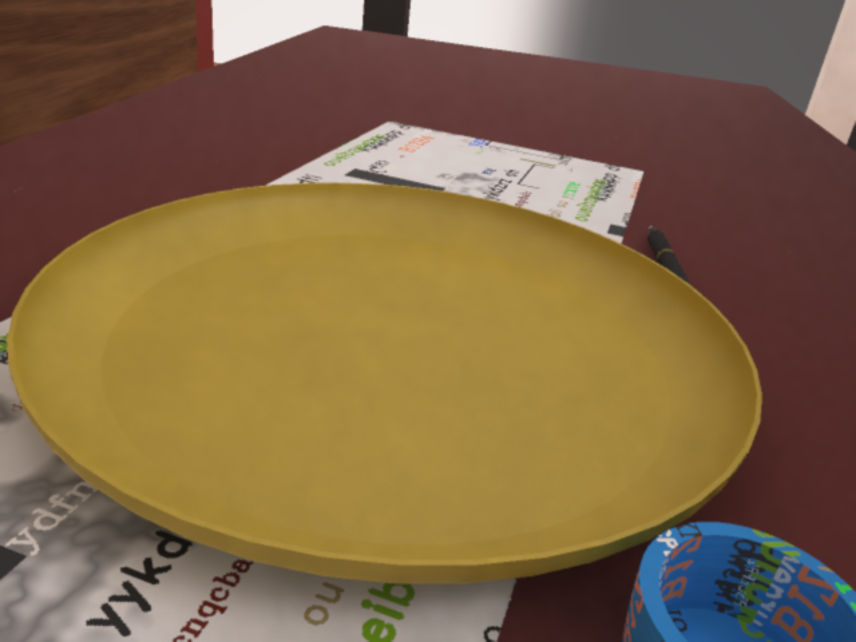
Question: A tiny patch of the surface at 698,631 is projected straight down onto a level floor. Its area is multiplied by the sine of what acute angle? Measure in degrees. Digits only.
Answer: 90

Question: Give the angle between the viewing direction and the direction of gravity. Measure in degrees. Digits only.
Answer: 61

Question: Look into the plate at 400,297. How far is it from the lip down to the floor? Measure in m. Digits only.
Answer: 0.021

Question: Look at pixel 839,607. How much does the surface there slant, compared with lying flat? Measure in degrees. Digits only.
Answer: 88

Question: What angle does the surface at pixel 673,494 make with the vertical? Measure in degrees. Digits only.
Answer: 63

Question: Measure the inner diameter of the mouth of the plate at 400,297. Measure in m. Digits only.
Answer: 0.275

